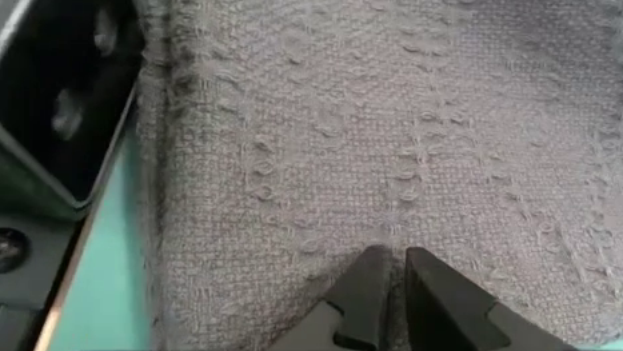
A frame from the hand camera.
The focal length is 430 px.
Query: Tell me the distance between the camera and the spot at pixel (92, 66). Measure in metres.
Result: roughly 0.086m
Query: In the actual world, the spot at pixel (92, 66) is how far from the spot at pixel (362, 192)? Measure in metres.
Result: roughly 0.065m
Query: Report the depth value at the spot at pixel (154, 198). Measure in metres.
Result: roughly 0.105m
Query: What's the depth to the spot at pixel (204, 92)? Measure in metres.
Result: roughly 0.106m
